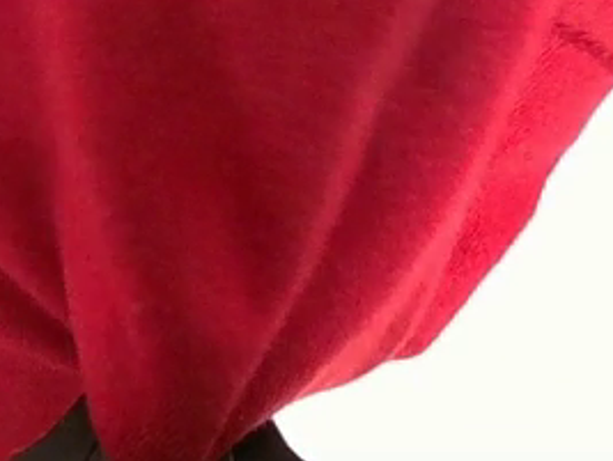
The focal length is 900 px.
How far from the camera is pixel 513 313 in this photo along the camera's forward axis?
11.14 inches

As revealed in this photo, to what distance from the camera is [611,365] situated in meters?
0.306

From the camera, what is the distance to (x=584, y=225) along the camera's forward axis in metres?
0.276

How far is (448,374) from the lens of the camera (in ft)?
0.920

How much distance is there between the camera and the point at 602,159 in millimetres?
269

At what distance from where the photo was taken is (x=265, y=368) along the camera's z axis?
4.76 inches

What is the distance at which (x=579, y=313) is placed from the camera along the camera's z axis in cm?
29.2

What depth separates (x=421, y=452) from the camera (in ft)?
0.934
